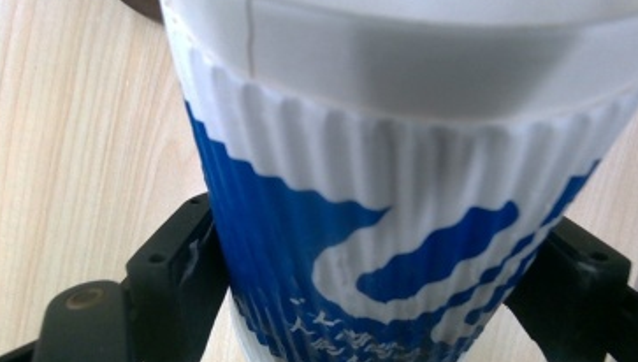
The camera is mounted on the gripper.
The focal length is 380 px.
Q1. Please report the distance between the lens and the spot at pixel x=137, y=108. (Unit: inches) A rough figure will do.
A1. 8 inches

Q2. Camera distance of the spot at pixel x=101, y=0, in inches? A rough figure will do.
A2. 8 inches

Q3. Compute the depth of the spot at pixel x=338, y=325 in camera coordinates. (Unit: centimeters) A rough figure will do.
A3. 6 centimeters

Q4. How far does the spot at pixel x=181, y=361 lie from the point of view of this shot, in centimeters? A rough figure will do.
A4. 7 centimeters

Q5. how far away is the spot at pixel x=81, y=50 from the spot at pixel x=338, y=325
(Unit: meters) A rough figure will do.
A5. 0.22 meters

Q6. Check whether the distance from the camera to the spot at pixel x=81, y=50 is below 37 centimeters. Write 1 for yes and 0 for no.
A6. 1

